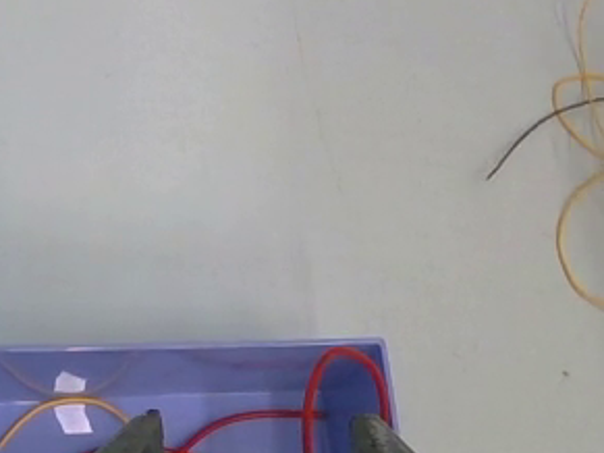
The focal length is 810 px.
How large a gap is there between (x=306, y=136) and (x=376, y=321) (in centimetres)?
11.2

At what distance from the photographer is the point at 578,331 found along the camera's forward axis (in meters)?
0.47

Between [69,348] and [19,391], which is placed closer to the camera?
[69,348]

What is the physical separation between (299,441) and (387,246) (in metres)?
0.12

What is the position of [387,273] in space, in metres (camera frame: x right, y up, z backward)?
(0.046, -0.026, -0.442)

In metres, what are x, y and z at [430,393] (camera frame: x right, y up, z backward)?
(0.067, -0.087, -0.418)

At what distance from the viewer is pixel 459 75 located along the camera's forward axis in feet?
1.73

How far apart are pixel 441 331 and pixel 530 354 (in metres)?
0.06

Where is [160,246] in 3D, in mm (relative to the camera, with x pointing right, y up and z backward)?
(-70, -10, -402)

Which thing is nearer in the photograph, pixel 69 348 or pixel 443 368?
pixel 69 348

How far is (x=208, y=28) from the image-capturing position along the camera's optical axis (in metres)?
0.47

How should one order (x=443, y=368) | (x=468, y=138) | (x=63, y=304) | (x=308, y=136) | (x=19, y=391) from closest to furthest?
(x=19, y=391)
(x=63, y=304)
(x=443, y=368)
(x=308, y=136)
(x=468, y=138)

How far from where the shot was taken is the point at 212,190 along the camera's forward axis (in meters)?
0.43

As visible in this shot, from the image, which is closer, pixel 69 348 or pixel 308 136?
pixel 69 348

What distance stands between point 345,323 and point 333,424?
6.3 cm

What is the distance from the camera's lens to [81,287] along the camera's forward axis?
0.38 meters

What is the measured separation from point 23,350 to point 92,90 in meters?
0.18

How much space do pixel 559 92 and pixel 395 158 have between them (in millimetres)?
144

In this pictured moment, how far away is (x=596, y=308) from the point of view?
0.48m

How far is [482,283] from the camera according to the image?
46.1 centimetres

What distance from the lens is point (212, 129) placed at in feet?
1.46

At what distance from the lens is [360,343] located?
333 mm

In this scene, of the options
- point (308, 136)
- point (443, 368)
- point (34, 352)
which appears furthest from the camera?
point (308, 136)
